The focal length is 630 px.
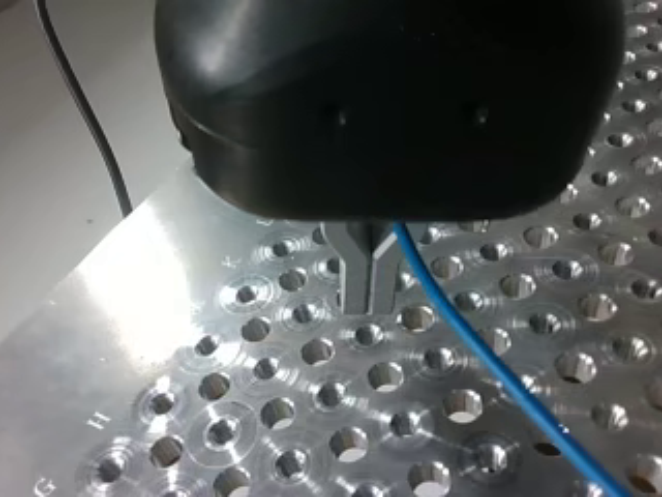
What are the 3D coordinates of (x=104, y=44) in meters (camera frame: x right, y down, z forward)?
(-0.673, -0.605, 1.884)

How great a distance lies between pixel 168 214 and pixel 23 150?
60.87 inches

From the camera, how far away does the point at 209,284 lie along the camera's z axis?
0.625ft

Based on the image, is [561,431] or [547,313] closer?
[561,431]

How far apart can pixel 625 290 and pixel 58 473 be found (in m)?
0.15

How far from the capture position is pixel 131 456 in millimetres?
153

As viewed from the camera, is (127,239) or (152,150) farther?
(152,150)

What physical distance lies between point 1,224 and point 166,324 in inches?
53.86

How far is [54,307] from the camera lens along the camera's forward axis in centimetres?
19.4

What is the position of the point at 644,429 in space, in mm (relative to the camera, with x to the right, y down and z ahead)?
(69, 40, 139)

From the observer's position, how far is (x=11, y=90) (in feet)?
5.93

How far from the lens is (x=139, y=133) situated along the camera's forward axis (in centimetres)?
149.8

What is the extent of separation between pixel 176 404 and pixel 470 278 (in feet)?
0.28

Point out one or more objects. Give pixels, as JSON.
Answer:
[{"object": "cable", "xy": [487, 363]}]

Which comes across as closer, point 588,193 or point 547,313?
point 547,313

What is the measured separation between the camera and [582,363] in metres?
0.15

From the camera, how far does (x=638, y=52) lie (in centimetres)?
23.9

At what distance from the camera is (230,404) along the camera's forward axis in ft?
0.52
